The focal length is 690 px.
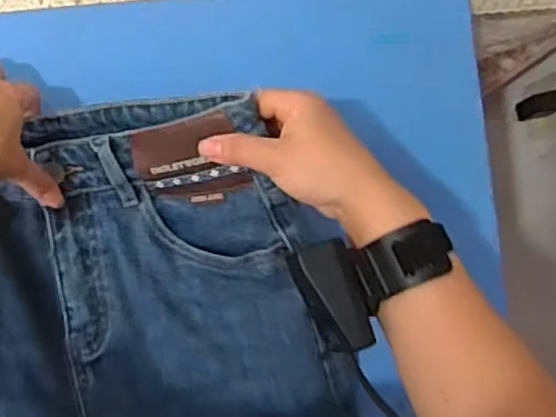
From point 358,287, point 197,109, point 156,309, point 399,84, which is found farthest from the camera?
point 399,84

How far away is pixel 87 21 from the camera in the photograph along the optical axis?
58.5 cm

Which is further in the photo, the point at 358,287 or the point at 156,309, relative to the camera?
the point at 156,309

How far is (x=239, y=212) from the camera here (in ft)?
1.61

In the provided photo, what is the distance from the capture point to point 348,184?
1.432 ft

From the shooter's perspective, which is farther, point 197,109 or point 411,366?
point 197,109

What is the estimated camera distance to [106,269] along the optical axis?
20.41 inches

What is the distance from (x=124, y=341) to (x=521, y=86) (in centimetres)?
81.8

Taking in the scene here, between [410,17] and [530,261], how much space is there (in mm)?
528

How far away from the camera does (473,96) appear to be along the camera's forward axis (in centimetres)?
63.2

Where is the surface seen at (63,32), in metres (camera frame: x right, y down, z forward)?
(-0.182, -0.148, 0.575)

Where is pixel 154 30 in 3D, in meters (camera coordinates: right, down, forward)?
(-0.109, -0.153, 0.600)

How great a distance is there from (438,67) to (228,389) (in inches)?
13.00

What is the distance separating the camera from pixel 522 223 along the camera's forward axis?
1.18 m

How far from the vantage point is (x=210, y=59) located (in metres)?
0.61

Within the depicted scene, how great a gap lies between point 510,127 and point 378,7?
0.60 meters

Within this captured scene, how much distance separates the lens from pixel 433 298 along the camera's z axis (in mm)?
420

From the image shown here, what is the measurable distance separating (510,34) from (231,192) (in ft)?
1.55

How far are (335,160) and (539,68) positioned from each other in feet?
2.41

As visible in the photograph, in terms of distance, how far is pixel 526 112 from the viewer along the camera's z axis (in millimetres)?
1042

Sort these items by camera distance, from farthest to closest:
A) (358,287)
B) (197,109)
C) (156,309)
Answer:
(156,309)
(197,109)
(358,287)

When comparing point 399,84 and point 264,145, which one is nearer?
point 264,145

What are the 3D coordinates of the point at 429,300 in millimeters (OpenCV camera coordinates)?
(87, 56, 420)
